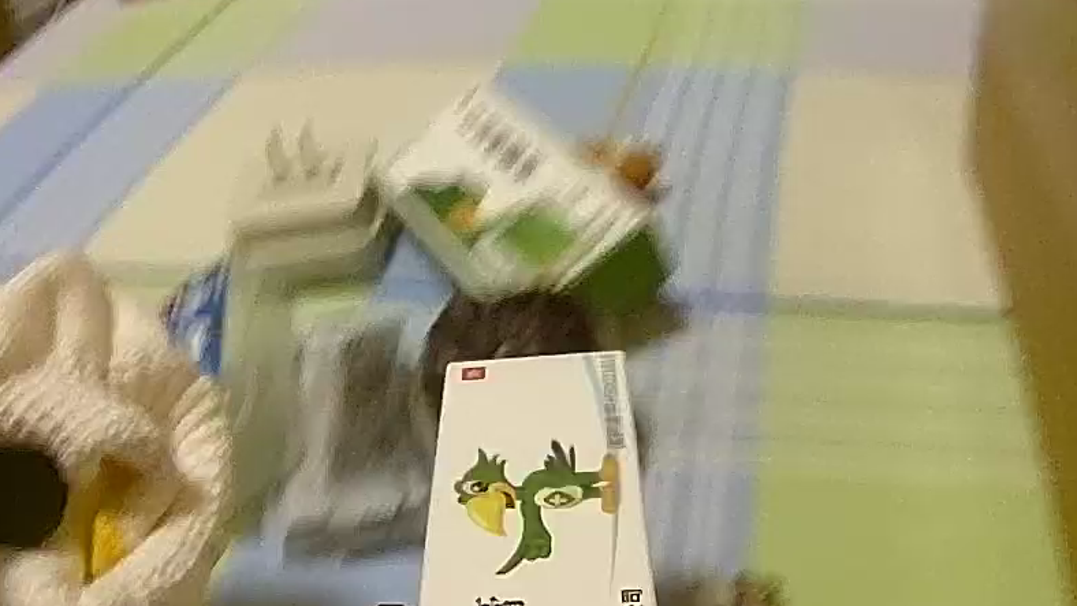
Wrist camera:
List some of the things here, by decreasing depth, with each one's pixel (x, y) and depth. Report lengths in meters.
white plug adapter: [309, 209], 0.362 m
green white box: [491, 192], 0.339 m
dark brown round object: [533, 323], 0.281 m
clear plastic packet: [357, 484], 0.275 m

